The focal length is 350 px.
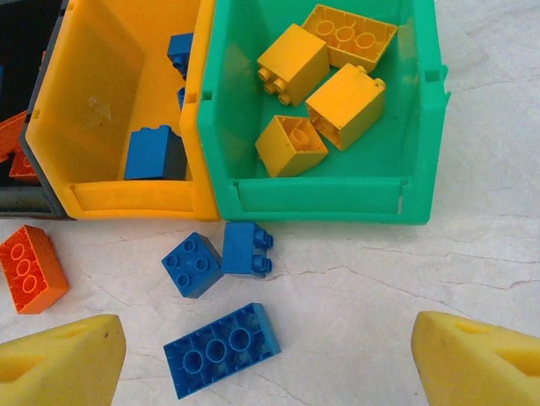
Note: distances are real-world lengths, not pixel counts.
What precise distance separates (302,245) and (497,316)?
11.5 cm

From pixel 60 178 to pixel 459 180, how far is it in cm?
26.1

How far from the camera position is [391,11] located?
0.26 metres

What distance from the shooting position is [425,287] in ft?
0.67

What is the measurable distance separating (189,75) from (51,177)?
0.12 metres

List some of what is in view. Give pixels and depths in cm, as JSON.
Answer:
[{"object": "long blue brick", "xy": [222, 348], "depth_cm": 21.0}, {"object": "orange-red brick", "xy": [32, 269], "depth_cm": 26.0}, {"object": "green bin", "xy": [318, 200], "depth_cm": 19.6}]

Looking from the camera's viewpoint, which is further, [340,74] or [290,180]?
[340,74]

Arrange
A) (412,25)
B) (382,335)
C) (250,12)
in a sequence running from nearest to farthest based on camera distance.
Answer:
(412,25) → (382,335) → (250,12)

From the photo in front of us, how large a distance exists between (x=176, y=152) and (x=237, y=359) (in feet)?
0.48

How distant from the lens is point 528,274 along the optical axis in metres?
0.19

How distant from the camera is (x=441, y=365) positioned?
8.1 centimetres

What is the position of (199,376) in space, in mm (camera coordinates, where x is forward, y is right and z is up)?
(206, -43, -104)

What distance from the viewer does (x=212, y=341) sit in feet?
0.67

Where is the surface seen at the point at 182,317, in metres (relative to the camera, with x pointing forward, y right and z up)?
(0.238, -0.061, -0.079)

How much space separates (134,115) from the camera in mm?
298

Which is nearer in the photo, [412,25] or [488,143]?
[412,25]

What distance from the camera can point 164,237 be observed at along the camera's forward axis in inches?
10.25

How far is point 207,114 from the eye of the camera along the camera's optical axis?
7.18 inches
